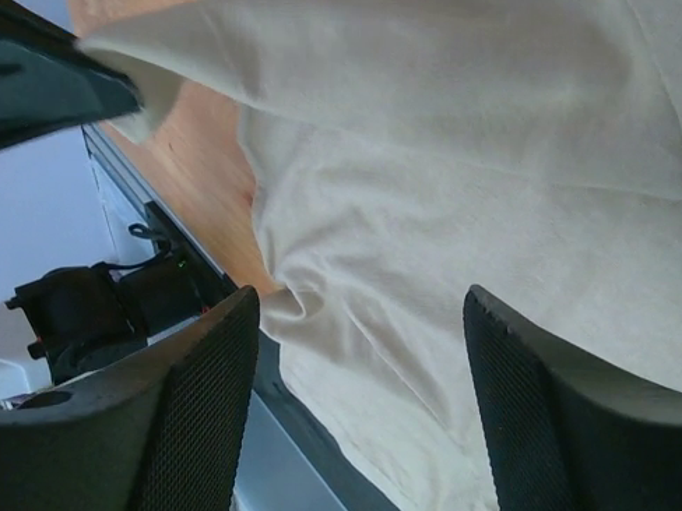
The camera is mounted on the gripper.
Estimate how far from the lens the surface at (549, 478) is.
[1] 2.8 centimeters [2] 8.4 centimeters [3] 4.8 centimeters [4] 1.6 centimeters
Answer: [2] 8.4 centimeters
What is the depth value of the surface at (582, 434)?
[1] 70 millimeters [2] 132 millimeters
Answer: [1] 70 millimeters
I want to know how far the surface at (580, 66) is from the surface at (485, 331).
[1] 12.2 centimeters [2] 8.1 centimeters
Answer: [2] 8.1 centimeters
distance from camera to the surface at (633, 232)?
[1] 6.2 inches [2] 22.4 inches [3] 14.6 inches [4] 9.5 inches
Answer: [1] 6.2 inches
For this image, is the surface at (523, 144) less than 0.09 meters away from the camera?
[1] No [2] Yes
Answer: [1] No
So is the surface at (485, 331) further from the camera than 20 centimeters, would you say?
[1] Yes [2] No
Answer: [2] No
